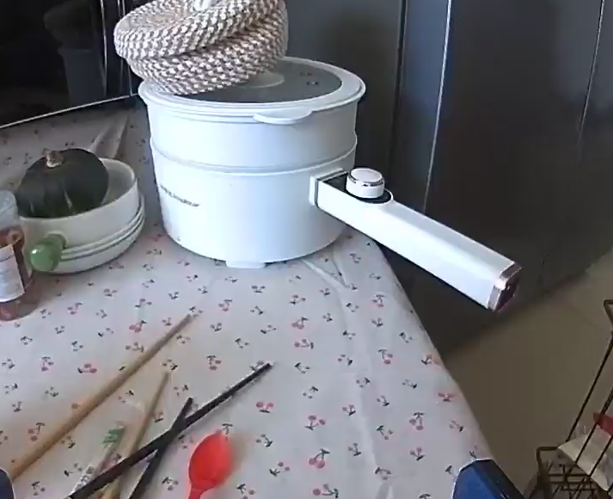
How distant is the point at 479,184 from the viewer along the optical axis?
27.48 inches

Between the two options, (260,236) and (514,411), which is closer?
(260,236)

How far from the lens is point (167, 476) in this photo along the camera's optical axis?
1.102 feet

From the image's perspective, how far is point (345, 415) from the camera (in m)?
0.396

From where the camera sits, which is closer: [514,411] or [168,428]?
[168,428]

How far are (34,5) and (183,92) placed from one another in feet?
0.919

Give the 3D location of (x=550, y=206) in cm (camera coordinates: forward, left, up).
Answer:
(87.3, -43.5, 8.6)

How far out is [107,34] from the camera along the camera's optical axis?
625mm

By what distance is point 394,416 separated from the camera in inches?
15.64

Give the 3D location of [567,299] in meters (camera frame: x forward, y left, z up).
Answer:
(1.081, -0.585, -0.095)

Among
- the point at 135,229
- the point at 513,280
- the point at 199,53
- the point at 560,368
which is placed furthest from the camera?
the point at 560,368

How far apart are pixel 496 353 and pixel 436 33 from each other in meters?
0.589

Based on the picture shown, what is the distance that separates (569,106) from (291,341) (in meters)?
0.627

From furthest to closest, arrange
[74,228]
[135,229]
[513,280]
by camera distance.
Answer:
[135,229] → [74,228] → [513,280]

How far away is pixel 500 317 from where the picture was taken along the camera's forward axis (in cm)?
95.6

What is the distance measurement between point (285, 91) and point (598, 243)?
959 millimetres

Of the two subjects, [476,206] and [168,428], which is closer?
[168,428]

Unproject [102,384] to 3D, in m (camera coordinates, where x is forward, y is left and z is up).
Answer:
(0.404, 0.167, -0.110)

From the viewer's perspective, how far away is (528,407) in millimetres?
811

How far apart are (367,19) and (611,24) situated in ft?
1.592

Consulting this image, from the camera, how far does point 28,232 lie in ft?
1.562

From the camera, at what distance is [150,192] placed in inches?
27.46

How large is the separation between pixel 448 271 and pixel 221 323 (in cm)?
20.9
